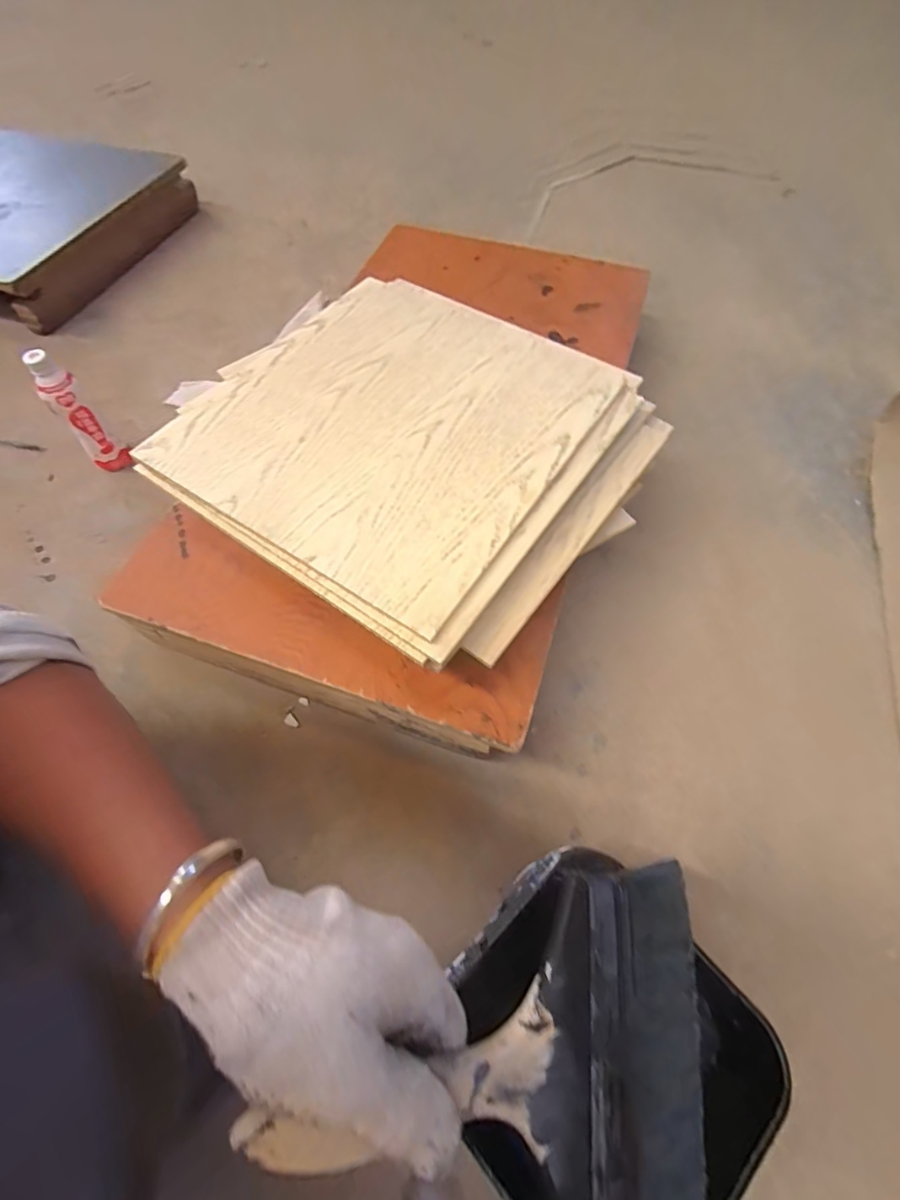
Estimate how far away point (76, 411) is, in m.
0.772
